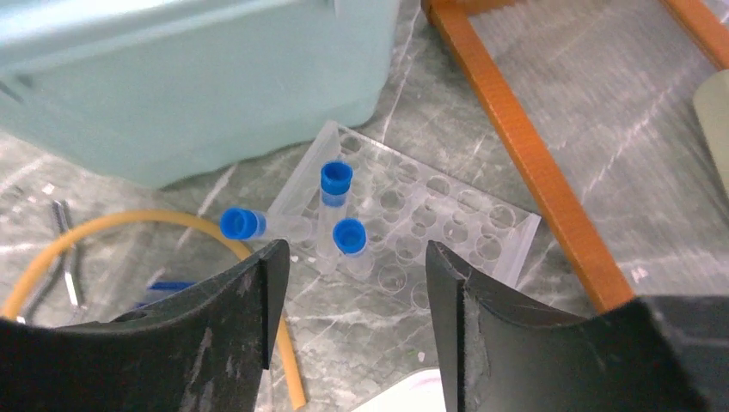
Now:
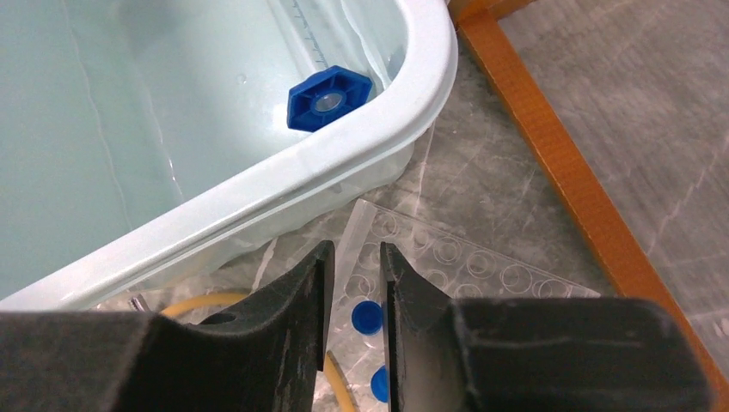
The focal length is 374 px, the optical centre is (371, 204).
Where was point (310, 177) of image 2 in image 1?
moved
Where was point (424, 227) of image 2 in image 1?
[384, 169]
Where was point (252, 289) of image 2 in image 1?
[197, 215]
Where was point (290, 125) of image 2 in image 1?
hidden
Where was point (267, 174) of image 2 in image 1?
moved
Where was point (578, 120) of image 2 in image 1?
[523, 99]
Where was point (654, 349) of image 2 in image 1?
on the gripper
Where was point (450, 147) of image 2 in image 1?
[414, 107]
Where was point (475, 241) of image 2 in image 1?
[430, 187]
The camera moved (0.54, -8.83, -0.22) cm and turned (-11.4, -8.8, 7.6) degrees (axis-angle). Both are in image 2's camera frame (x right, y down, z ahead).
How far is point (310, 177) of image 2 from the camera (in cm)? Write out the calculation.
In image 1: it moved, so can't triangulate
Depth by eye ≈ 10.1 cm
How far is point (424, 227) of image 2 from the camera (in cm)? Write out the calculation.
In image 1: (384, 169)
Lens distortion: small
Corrected for the turn = (384, 169) rotated by (11.4, 8.8, -7.6) degrees = (434, 85)
Disparity in y = 85 − 227 = -142 px
Pixels from centre = 85 − 204 = -119 px
Depth = (focal length × move down − pixels from centre × move ahead) ÷ disparity = (374 × (-8.83) − (-119) × (-0.22)) ÷ (-142) = (-3302.42 − 26.18) ÷ (-142) = -3328.6 ÷ (-142) = 23.4 cm
